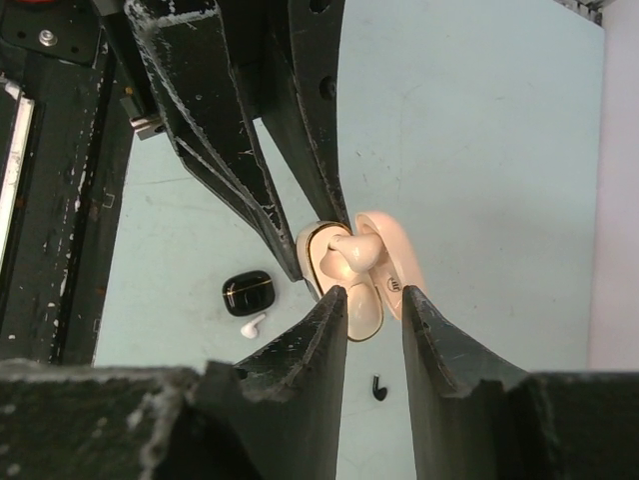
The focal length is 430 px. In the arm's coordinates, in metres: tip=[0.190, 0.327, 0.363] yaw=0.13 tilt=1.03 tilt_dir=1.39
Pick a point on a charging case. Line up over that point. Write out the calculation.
Charging case: at (372, 287)
Where the gripper would land: (227, 279)
Offset right in the image ≈ 0.013 m
Offset up in the image ≈ 0.000 m
Image right, in the arm's axes = (cos(yaw), sin(yaw)) = (cos(0.13), sin(0.13)) = (0.992, 0.130)
Image up, in the arm's axes = (-sin(yaw), cos(yaw)) = (-0.130, 0.992)
Move = offset right × image right + offset up × image up = 0.013 × (0.992, 0.130) + 0.000 × (-0.130, 0.992) = (0.013, 0.002) m
Goal = tip + move = (0.190, 0.327) + (0.013, 0.002) = (0.203, 0.329) m
Distance to move = √(0.013² + 0.002²) = 0.013 m
Lined up to begin with (within 0.02 m)? 0.013 < 0.02, so yes
